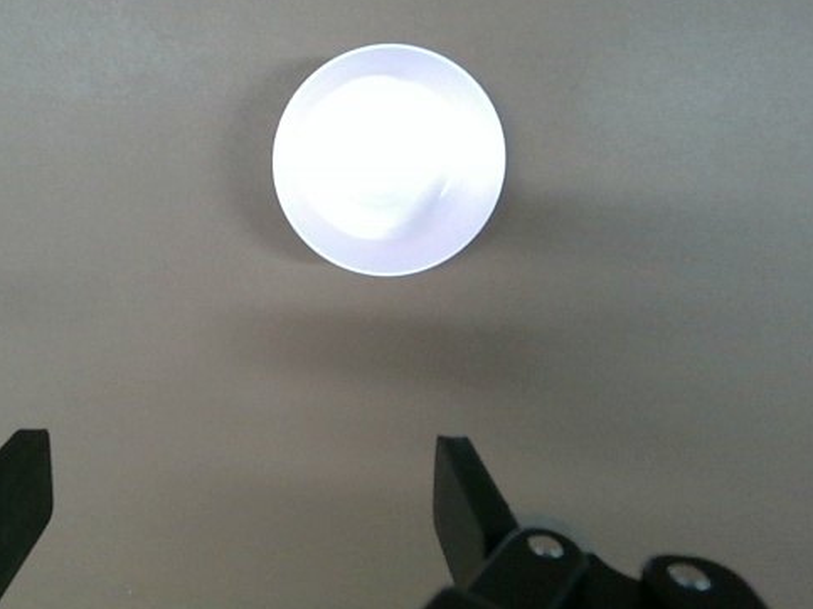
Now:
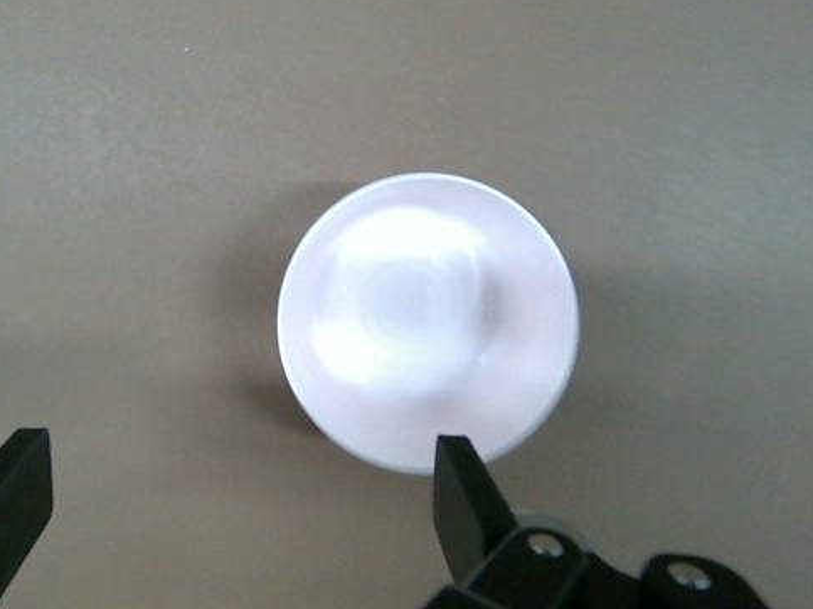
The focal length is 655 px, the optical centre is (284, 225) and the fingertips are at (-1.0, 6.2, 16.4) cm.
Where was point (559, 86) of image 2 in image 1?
out of view
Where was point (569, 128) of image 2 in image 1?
[514, 9]
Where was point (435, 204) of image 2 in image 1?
[400, 73]
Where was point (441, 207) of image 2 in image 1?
[406, 77]
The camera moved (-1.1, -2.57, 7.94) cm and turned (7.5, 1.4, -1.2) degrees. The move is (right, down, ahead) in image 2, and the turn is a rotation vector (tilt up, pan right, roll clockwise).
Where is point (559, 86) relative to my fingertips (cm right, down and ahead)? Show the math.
Same point in image 1: out of view, so can't triangulate
Depth by eye: about 30.5 cm
Right of the camera = (x - centre x) * depth / focal length = (559 - 284) * 30.5 / 655 = 12.8 cm
Down from the camera = (y - centre y) * depth / focal length = (86 - 225) * 30.5 / 655 = -6.5 cm
Offset = (right, down, depth) - fingertips = (12.8, -6.5, 30.5) - (-1.0, 6.2, 16.4) = (13.8, -12.7, 14.1) cm
Is that point where the fingertips would close? no
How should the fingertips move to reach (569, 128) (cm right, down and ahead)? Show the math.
Same point in image 1: (514, 9)
Lens distortion: small
Without the rotation = (514, 9) rotated by (-7.5, -1.4, 1.2) degrees = (492, 106)
Disparity in x = 492 - 569 = -77 px
Pixels from centre = 492 - 284 = 208 px
Depth = (focal length * move right - pixels from centre * move ahead) / disparity = (655 * (-1.1) - 208 * 7.94) / (-77) = (-720.5 - 1651.52) / (-77) = -2372.02 / (-77) = 30.8 cm
Right of the camera = (x - centre x) * depth / focal length = (569 - 284) * 30.8 / 655 = 13.4 cm
Down from the camera = (y - centre y) * depth / focal length = (128 - 225) * 30.8 / 655 = -4.6 cm
Offset = (right, down, depth) - fingertips = (13.4, -4.6, 30.8) - (-1.0, 6.2, 16.4) = (14.4, -10.8, 14.4) cm
Is that point where the fingertips would close? no
